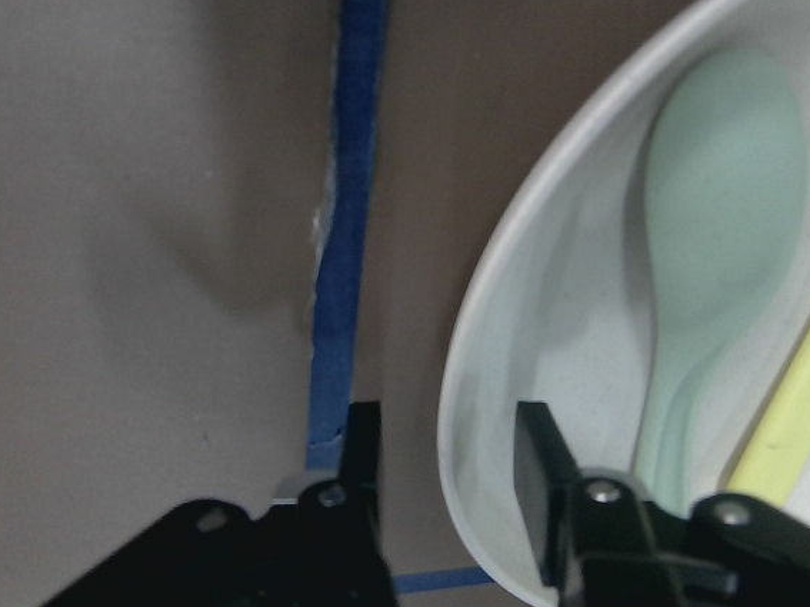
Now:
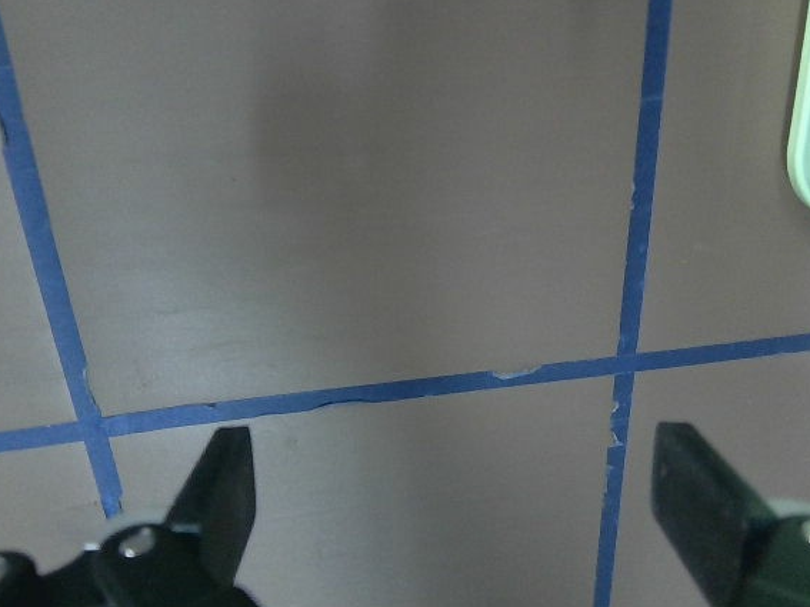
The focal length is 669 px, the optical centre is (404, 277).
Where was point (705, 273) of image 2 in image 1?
out of view
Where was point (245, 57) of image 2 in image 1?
out of view
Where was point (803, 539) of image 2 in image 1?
on the gripper
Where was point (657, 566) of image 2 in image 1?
out of view
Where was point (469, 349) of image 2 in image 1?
out of view
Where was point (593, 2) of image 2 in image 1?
out of view
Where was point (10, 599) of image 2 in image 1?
on the gripper
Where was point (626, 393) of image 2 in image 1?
out of view
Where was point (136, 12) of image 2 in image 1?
out of view
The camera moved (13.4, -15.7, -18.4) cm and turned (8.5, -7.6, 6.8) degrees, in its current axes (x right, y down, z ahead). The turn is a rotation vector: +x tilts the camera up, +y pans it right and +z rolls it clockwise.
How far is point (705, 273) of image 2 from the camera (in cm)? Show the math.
In image 1: out of view, so can't triangulate
Estimated depth ≈ 29.9 cm
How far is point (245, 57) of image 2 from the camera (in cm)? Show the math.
In image 1: out of view, so can't triangulate
Estimated depth ≈ 23.7 cm
